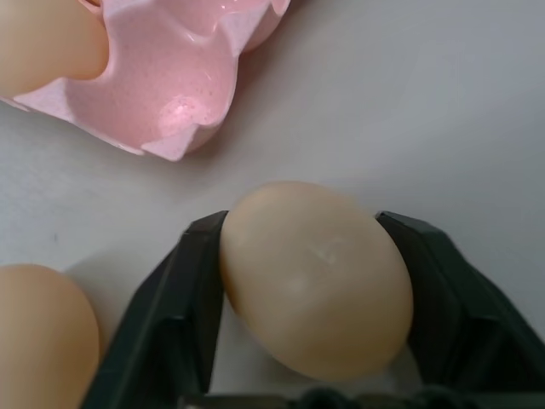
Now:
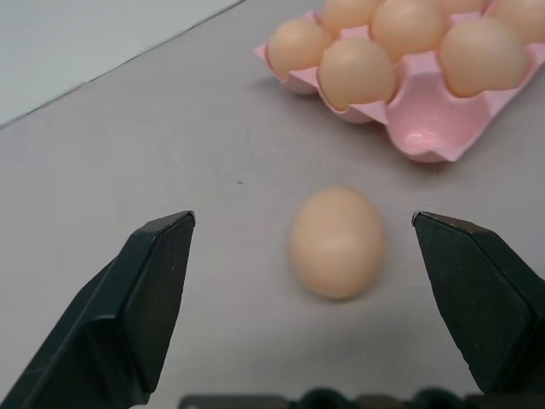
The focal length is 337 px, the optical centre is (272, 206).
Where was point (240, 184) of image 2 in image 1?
out of view
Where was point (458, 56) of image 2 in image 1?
out of view
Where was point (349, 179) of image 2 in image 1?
[75, 215]
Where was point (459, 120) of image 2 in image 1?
[206, 74]
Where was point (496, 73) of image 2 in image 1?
out of view
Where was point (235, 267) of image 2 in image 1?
out of view
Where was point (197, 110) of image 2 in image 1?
out of view
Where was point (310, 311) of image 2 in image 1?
out of view
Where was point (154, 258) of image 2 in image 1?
on the gripper
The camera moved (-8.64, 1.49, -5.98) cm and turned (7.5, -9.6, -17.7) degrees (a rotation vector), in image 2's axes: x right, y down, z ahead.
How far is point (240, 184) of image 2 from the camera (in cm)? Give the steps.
Match in image 1: out of view, so can't triangulate
Depth ≈ 18.3 cm
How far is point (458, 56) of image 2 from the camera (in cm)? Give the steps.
Match in image 1: out of view, so can't triangulate
Depth ≈ 16.5 cm
